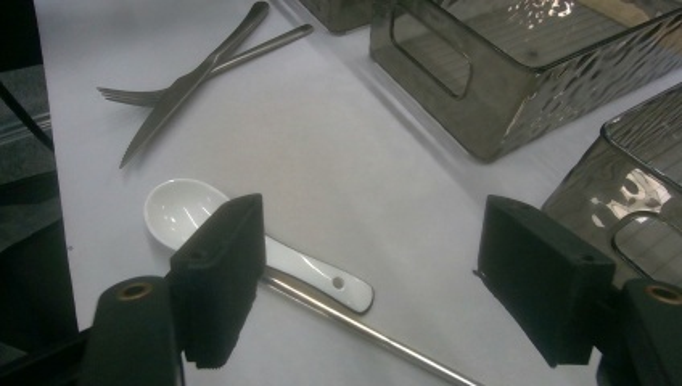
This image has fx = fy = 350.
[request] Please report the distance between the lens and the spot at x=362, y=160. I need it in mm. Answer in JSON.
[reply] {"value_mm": 241}
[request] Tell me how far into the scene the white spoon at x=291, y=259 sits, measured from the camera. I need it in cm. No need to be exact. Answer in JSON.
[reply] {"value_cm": 20}
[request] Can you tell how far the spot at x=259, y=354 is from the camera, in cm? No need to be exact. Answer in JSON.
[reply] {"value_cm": 17}
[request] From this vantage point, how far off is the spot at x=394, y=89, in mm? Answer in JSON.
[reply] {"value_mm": 285}
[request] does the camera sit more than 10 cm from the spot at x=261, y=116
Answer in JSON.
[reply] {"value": true}
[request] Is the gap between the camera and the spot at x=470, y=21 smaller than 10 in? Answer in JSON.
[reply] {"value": false}
